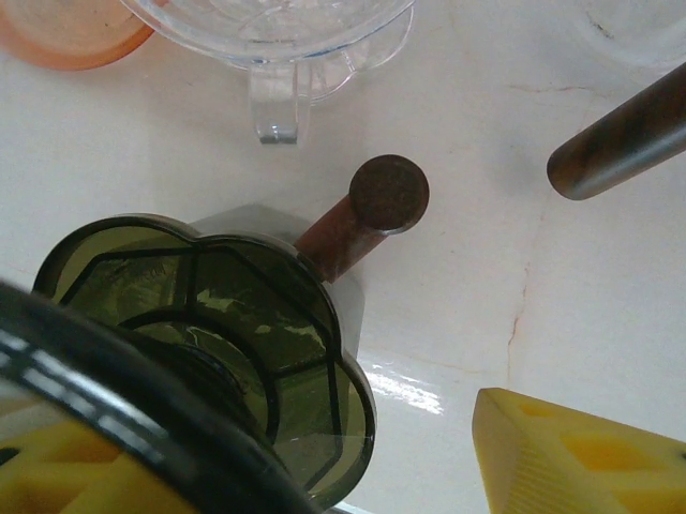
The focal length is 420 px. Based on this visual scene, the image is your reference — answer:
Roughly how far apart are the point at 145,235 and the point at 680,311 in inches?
8.95

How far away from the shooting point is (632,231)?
18.9 cm

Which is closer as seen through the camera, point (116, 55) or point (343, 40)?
point (343, 40)

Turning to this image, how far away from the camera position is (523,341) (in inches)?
7.86

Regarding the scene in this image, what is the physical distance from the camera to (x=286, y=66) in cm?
11.2

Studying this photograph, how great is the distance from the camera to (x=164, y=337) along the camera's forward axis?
100mm

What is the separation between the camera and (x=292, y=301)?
100 millimetres

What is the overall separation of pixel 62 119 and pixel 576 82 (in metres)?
0.23

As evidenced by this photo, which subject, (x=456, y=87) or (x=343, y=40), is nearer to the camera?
(x=343, y=40)

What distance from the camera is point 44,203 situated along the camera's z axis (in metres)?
0.20

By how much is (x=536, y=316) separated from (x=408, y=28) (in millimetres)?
142

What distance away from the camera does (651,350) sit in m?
0.20

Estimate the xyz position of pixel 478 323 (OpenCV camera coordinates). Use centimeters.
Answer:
(6.5, 3.2, 19.9)

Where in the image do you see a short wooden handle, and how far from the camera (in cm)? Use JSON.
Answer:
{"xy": [370, 209], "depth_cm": 10.1}

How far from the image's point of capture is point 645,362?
0.20 meters

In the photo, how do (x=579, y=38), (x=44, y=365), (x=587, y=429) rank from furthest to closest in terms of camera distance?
1. (x=579, y=38)
2. (x=587, y=429)
3. (x=44, y=365)

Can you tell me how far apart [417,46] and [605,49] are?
0.08 meters

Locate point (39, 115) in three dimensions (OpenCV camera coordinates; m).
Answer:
(-0.138, -0.065, 0.191)
